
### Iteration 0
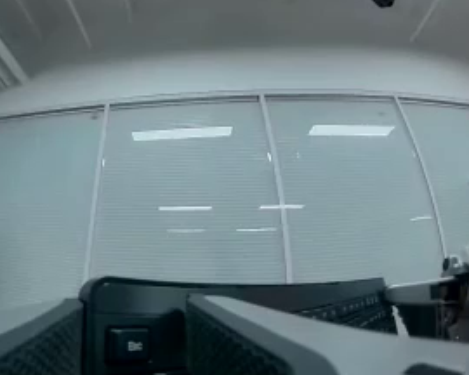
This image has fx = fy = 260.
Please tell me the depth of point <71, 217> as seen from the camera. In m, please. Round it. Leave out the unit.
1.3
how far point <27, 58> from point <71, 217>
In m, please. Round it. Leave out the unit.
1.7
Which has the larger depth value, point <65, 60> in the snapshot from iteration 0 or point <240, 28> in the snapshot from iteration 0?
point <240, 28> in the snapshot from iteration 0
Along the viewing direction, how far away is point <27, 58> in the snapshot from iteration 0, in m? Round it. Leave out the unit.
1.7

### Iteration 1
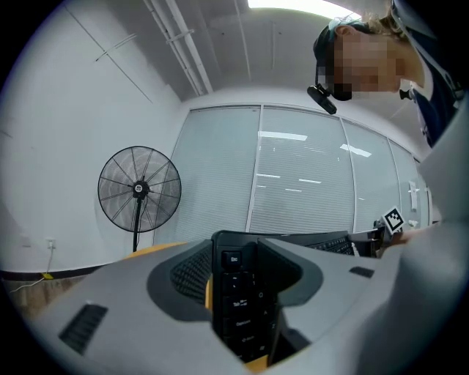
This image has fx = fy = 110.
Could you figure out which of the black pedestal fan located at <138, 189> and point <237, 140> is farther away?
point <237, 140>
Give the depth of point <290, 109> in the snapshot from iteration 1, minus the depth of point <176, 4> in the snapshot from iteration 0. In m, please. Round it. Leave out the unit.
-1.0
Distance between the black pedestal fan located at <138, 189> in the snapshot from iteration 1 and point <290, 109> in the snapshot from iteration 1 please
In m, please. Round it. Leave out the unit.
1.8
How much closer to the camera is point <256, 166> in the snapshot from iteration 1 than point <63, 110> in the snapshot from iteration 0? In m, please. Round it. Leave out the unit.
0.5
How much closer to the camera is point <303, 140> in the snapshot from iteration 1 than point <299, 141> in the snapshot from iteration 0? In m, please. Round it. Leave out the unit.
0.7
